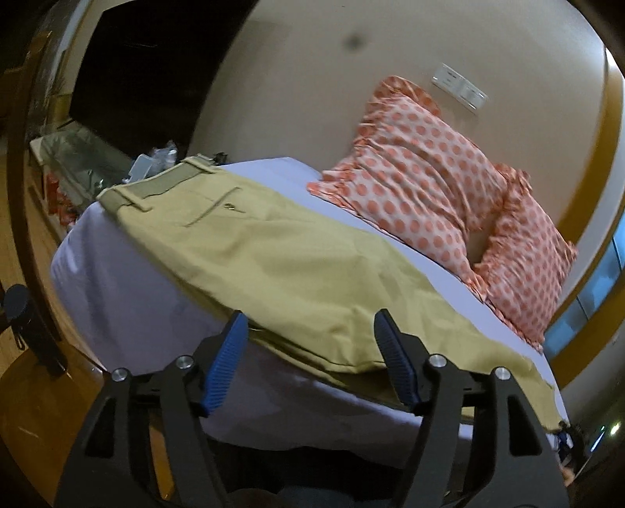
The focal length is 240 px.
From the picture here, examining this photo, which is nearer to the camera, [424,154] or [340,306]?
[340,306]

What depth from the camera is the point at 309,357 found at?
15.5 centimetres

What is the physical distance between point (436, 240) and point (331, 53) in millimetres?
628

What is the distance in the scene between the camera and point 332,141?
2.171 ft

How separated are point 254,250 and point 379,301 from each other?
0.128 m

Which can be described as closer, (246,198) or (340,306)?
(340,306)

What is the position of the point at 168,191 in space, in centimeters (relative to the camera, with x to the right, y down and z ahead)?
(-15.4, -6.9, 21.9)

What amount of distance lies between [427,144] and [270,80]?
20.55 inches

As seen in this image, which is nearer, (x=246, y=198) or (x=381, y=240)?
(x=246, y=198)

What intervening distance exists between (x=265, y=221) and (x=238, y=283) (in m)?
0.087

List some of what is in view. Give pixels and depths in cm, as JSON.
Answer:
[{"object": "bed", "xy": [129, 296], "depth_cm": 16.6}]

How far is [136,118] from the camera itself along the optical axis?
0.590 meters

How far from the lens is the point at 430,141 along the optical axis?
51.4 cm

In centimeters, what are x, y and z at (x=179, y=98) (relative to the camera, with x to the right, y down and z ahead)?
(-40.5, -47.9, 53.4)

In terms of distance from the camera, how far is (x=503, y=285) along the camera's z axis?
505mm

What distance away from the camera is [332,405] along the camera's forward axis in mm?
158

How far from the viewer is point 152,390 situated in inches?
2.31

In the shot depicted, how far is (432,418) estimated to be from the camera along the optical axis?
0.048 metres
